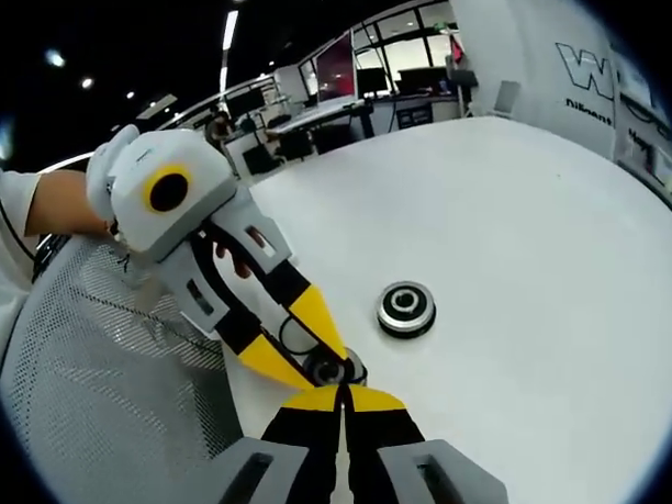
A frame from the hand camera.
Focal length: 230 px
the spot at pixel (x=382, y=158) depth = 44.5 cm
the spot at pixel (x=495, y=368) camera depth = 11.3 cm
depth reading for the spot at pixel (x=234, y=101) = 262.2 cm
camera-to-spot at pixel (x=194, y=227) distance = 13.2 cm
camera distance the spot at pixel (x=514, y=114) minus the spot at pixel (x=329, y=335) = 109.7 cm
Distance (the spot at pixel (x=329, y=335), the spot at pixel (x=514, y=114)) = 217.3 cm
the spot at pixel (x=345, y=358) distance from viewpoint = 13.0 cm
dist the spot at pixel (x=382, y=158) to the spot at pixel (x=234, y=101) = 335.1 cm
